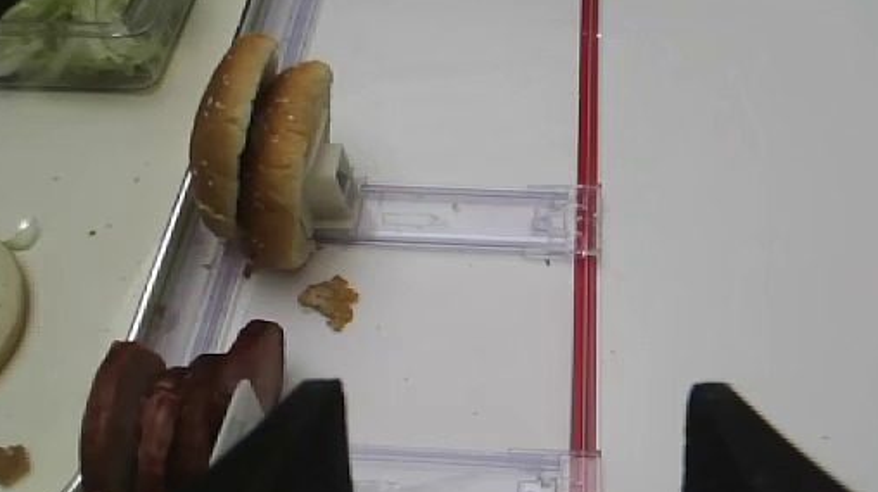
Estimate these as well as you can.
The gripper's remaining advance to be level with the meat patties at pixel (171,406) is 5.8 inches.
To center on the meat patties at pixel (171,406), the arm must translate left.
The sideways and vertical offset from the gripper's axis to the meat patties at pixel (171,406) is 4.6 inches left and 3.7 inches down.
